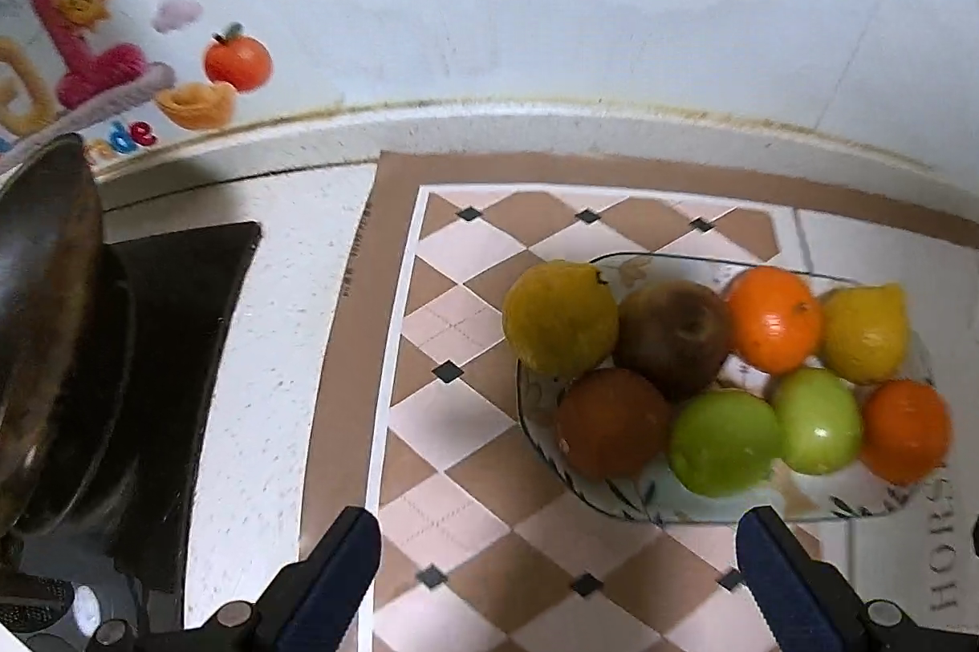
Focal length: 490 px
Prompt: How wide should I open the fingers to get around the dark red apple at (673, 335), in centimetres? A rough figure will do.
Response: 6 centimetres

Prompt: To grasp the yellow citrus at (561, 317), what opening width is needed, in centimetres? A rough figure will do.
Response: 5 centimetres

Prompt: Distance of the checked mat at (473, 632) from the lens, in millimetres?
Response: 236 millimetres

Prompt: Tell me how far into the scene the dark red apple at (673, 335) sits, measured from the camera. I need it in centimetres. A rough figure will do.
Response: 23 centimetres

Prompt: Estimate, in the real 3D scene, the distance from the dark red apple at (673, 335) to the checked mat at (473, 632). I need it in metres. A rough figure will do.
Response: 0.19 metres

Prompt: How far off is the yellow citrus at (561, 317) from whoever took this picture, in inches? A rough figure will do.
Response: 9 inches

